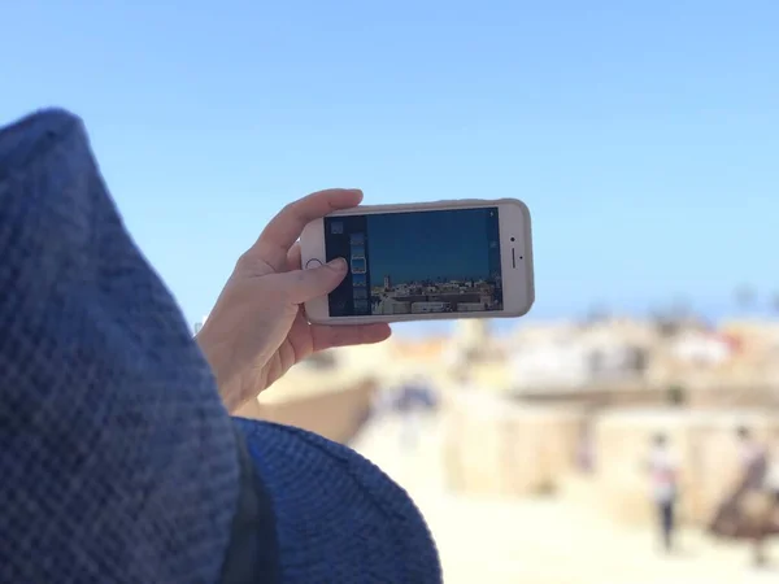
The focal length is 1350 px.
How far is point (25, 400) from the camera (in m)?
0.460
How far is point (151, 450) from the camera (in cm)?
47.5
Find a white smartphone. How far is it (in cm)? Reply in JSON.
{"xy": [425, 261], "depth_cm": 83.2}
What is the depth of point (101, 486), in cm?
47.0
